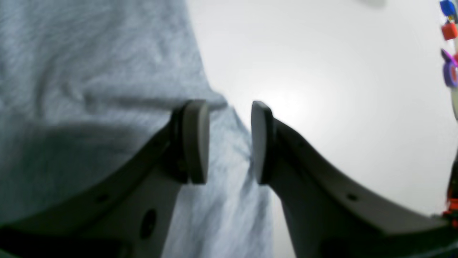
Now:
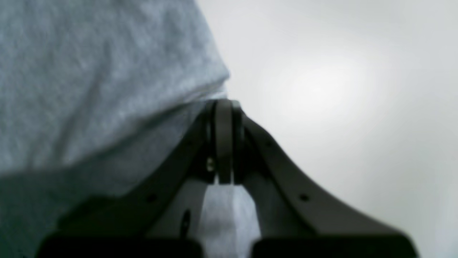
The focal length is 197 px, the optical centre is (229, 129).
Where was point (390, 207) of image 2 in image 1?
hidden
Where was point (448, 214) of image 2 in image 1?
[349, 172]
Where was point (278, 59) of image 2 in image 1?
[223, 38]
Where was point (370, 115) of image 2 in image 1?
[284, 86]
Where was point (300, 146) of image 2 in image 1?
[238, 96]
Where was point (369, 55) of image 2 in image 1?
[280, 48]
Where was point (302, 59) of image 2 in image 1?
[238, 41]
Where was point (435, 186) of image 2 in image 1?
[335, 146]
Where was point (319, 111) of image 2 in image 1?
[250, 75]
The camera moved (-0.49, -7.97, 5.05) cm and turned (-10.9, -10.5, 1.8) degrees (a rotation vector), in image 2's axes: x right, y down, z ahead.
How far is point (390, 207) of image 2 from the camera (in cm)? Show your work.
Same point in image 1: hidden, so can't triangulate
Depth by eye ≈ 16.2 cm
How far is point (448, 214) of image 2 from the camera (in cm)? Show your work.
Same point in image 1: (349, 172)
Lens distortion: too large to triangulate
Depth by eye ≈ 18.9 cm
